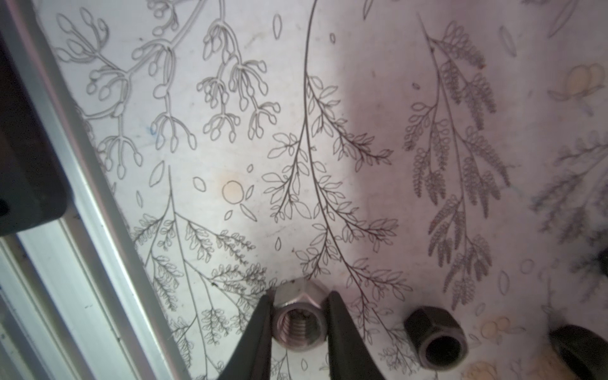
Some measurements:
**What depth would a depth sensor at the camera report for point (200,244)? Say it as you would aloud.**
nine centimetres

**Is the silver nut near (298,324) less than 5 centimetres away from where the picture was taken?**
no

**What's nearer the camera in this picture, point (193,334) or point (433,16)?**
point (433,16)

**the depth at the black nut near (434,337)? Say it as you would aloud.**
nine centimetres

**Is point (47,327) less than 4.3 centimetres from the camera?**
no

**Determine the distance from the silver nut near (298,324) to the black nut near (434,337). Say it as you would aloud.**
six centimetres

